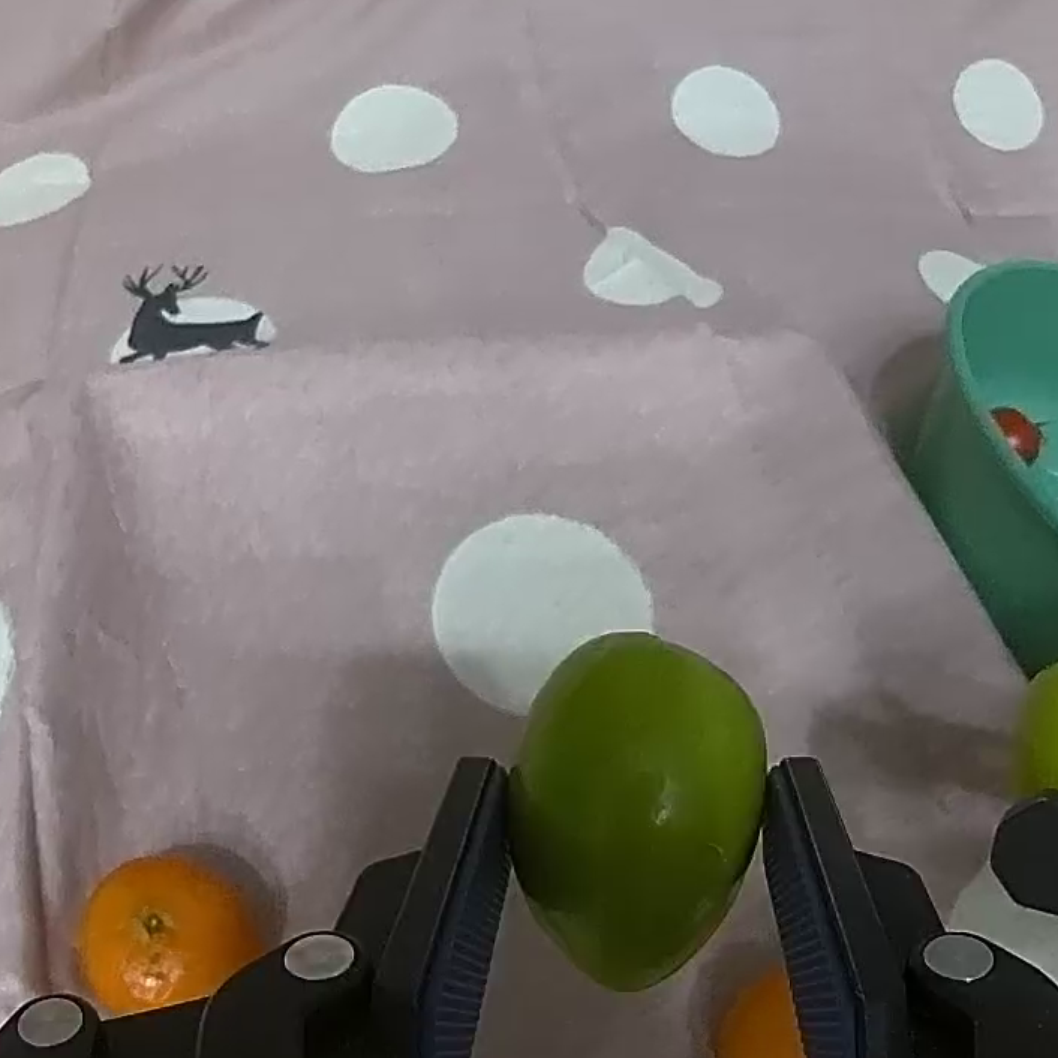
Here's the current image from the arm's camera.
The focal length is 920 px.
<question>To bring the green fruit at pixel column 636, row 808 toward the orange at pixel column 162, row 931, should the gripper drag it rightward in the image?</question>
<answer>No</answer>
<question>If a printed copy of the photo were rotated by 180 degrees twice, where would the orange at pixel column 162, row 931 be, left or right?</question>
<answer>Left</answer>
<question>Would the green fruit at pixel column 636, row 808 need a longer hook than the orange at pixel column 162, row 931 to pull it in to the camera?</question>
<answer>No</answer>
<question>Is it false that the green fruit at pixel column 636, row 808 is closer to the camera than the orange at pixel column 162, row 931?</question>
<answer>No</answer>
